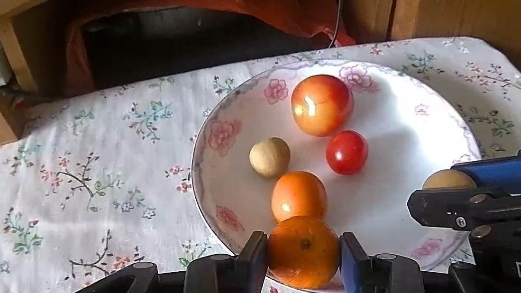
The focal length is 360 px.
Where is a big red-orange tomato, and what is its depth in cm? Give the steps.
Position in the image: (322, 105)
Opposite edges: (322, 74), (322, 137)
Span in the image = 137 - 74 = 63 px
Actual span: about 4.1 cm
Depth = focal length * actual span / span in the image = 360 * 4.1 / 63 = 23.4 cm
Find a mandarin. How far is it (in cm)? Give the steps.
Position in the image: (302, 252)
Opposite edges: (302, 288), (305, 216)
Span in the image = sqrt((305 - 302)^2 + (288 - 216)^2) = 72 px
Actual span: about 2.9 cm
Depth = focal length * actual span / span in the image = 360 * 2.9 / 72 = 14.5 cm
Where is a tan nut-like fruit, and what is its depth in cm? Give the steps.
Position in the image: (269, 157)
Opposite edges: (252, 168), (289, 149)
Span in the image = sqrt((289 - 252)^2 + (168 - 149)^2) = 42 px
Actual span: about 2.6 cm
Depth = focal length * actual span / span in the image = 360 * 2.6 / 42 = 22.3 cm
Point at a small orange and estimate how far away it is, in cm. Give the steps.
Position in the image: (299, 196)
Opposite edges: (270, 199), (326, 192)
Span in the image = sqrt((326 - 270)^2 + (199 - 192)^2) = 56 px
Actual span: about 3.0 cm
Depth = focal length * actual span / span in the image = 360 * 3.0 / 56 = 19.3 cm
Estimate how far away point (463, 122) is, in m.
0.22
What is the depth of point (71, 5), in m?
0.31
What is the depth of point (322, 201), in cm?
19.0
